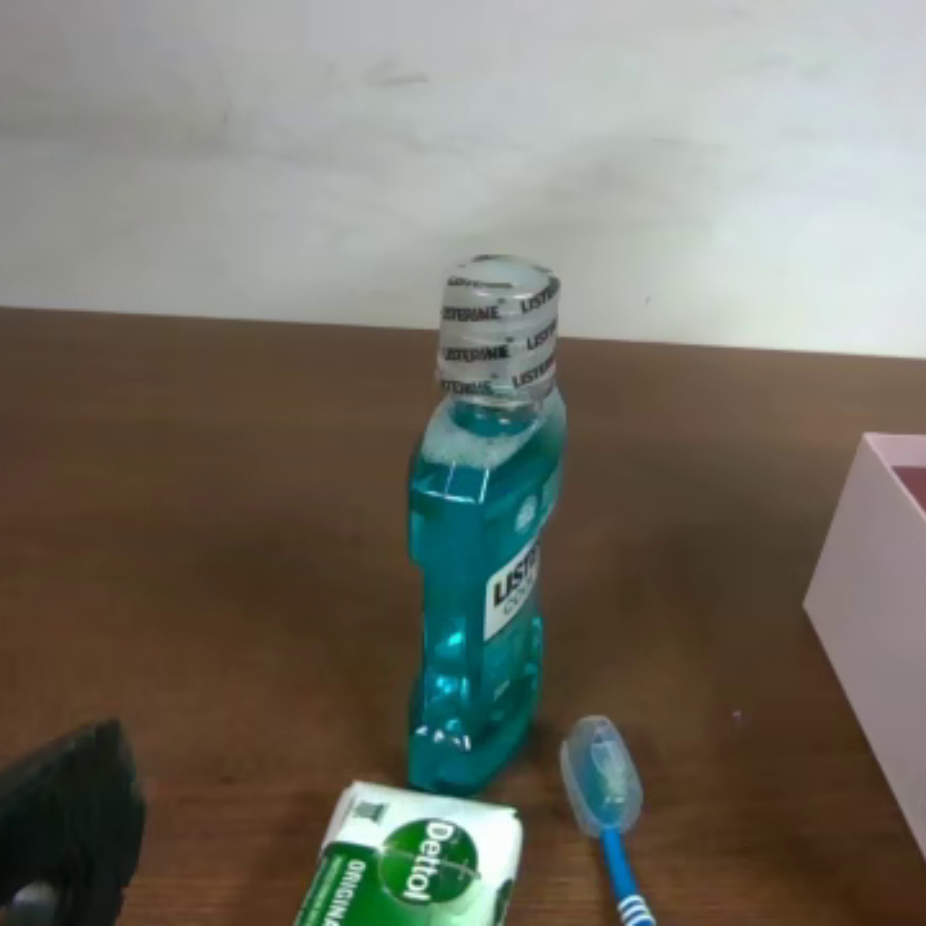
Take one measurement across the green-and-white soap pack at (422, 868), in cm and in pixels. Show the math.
True span ≈ 5.3 cm
Edge pixels: (323, 852), (514, 884)
Span in the image = √((514 - 323)² + (884 - 852)²) = 194 px
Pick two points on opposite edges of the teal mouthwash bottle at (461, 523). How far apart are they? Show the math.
True span ≈ 3.8 cm
Edge pixels: (410, 518), (538, 531)
Span in the image = √((538 - 410)² + (531 - 518)²) = 129 px
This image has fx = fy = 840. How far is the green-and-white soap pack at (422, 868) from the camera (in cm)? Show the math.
Depth = focal length × true span / span in the image = 840 × 5.3 / 194 = 22.9 cm
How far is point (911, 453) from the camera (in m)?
0.340
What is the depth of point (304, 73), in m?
0.527
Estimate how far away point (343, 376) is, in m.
0.543
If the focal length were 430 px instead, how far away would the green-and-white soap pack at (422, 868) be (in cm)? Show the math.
Depth = focal length × true span / span in the image = 430 × 5.3 / 194 = 11.7 cm
